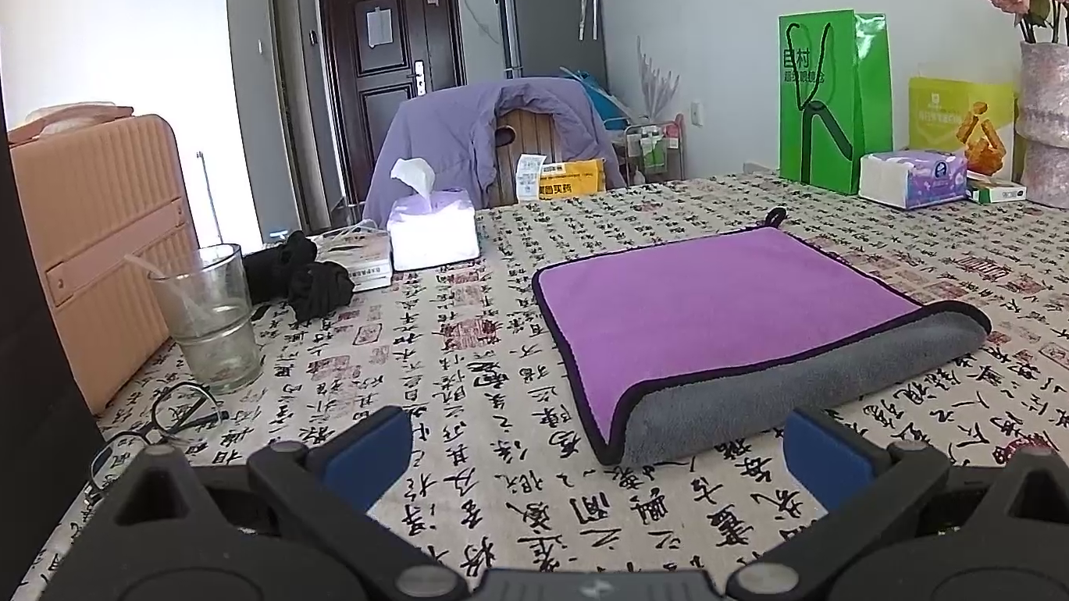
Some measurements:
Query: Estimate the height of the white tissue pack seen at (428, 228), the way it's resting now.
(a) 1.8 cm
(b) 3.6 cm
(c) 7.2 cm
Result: c
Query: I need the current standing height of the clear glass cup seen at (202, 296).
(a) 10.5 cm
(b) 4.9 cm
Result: a
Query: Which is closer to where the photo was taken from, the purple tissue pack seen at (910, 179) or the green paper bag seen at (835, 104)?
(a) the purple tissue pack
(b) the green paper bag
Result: a
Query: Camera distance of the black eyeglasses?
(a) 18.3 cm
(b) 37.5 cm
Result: b
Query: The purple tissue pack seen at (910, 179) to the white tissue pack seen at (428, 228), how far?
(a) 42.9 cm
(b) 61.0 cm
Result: b
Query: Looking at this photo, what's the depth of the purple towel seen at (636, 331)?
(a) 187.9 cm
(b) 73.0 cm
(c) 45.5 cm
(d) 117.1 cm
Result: c
